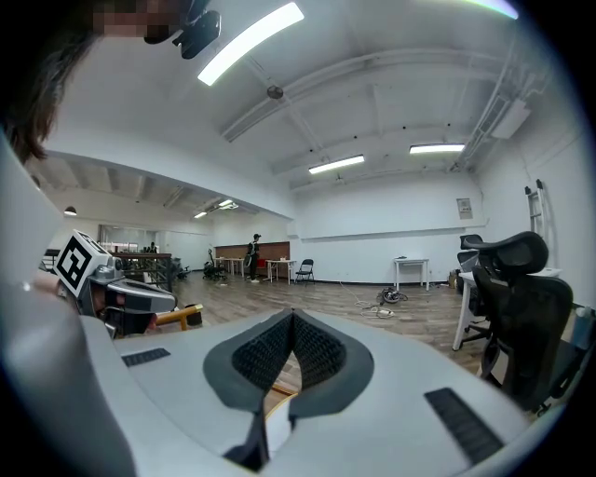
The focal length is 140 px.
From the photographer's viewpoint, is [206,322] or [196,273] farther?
[196,273]

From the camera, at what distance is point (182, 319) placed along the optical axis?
1.326 ft

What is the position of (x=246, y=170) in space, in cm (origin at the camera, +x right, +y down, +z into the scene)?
(-108.6, -159.7, 289.1)

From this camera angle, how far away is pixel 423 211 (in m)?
2.90

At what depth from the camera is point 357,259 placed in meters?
3.88

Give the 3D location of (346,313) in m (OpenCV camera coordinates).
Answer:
(0.854, 1.171, 2.078)

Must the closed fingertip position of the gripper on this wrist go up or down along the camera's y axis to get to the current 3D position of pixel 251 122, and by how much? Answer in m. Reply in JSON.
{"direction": "up", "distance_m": 2.281}

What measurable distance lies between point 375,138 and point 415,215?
2204mm

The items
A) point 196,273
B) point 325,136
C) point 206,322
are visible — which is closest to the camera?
point 206,322

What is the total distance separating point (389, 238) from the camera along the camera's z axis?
135.03 inches

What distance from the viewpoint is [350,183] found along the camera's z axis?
3.92 meters

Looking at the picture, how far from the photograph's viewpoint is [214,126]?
6.939ft

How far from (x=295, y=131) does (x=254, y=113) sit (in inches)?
36.01

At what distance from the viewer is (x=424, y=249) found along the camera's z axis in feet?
9.60

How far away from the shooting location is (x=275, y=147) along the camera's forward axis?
2961 millimetres

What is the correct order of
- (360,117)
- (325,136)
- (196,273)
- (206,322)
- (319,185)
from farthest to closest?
1. (196,273)
2. (319,185)
3. (325,136)
4. (360,117)
5. (206,322)

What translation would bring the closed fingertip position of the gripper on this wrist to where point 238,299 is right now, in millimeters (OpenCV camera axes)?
(-1216, 1218, 2752)

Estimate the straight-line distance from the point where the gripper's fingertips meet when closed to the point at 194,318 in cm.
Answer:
230.6

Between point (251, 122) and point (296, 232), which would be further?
point (296, 232)

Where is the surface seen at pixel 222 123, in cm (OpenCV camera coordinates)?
(-144.6, -236.7, 213.8)

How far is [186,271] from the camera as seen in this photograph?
5046 millimetres

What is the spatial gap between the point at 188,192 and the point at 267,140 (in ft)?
12.97

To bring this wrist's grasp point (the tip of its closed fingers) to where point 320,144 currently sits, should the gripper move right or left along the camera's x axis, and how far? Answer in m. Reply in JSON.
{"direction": "right", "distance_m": 0.578}

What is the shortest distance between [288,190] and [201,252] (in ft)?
17.66

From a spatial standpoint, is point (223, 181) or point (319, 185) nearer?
point (223, 181)

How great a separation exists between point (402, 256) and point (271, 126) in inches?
172.80

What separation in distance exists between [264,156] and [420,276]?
5.14 m
